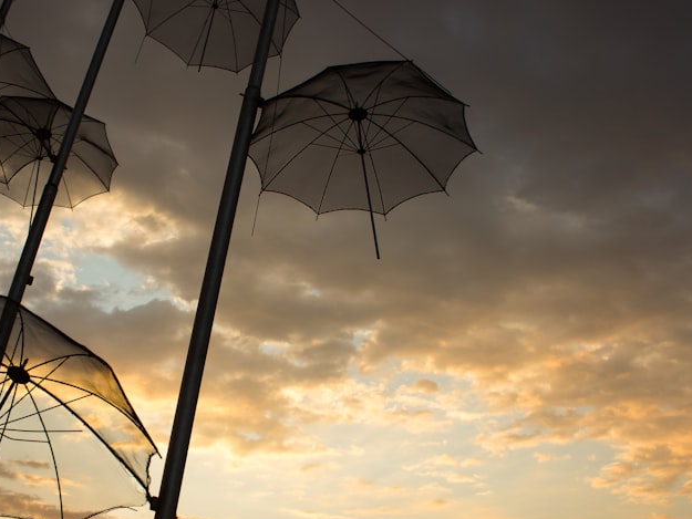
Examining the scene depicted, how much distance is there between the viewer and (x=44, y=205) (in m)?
12.9

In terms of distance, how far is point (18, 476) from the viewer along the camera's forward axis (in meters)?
9.86

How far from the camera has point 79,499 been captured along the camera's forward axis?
928cm

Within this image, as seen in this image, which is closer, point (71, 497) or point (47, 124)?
point (71, 497)

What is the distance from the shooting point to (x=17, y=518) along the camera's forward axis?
9685 mm

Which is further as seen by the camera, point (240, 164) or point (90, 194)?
point (90, 194)

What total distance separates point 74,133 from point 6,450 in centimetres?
678

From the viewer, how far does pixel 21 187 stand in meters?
19.7

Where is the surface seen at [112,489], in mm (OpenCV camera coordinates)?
(-3188, 3143, 9045)

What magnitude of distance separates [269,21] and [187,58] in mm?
8494

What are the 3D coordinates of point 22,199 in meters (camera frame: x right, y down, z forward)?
(-9.78, -1.82, 19.98)

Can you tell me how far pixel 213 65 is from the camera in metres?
18.4

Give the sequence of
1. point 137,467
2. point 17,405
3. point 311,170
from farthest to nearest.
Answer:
1. point 311,170
2. point 17,405
3. point 137,467

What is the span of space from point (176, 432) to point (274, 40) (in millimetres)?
12731

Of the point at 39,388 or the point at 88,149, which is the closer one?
the point at 39,388

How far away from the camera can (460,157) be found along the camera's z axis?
47.5 ft

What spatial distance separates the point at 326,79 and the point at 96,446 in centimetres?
657

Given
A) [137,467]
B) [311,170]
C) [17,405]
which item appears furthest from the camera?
[311,170]

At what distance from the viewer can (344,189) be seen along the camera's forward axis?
590 inches

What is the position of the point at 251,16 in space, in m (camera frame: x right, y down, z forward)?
(-2.41, -6.19, 17.43)

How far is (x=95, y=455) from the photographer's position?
9.24 meters

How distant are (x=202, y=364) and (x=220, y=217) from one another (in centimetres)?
212

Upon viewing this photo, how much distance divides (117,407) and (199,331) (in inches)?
67.4
